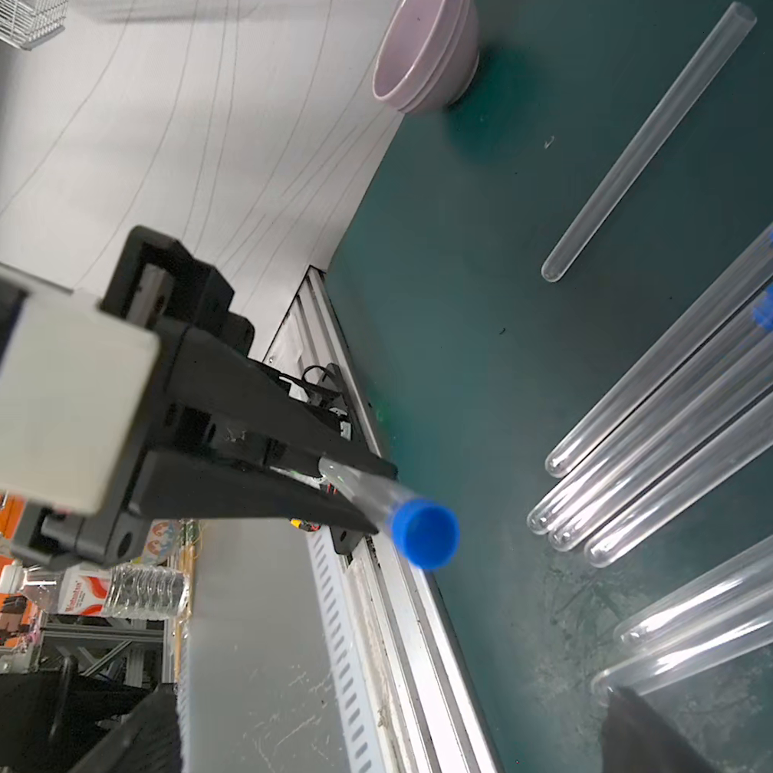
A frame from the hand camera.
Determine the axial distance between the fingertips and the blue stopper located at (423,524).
Looking down the gripper's axis, the fingertips are behind the blue stopper located at (423,524) by 40 millimeters.
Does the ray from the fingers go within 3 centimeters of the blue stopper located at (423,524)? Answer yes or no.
yes
